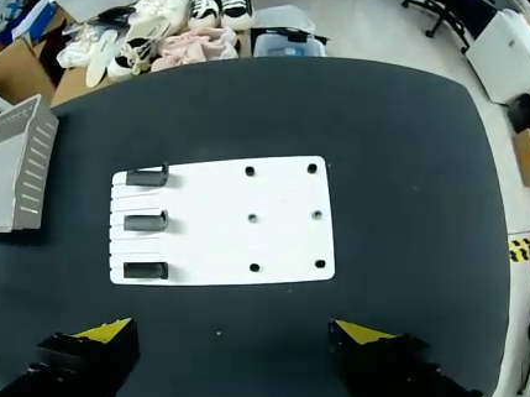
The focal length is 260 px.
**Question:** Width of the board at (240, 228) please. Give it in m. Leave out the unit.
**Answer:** 0.160

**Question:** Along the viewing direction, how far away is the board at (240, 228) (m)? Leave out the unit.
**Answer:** 0.323

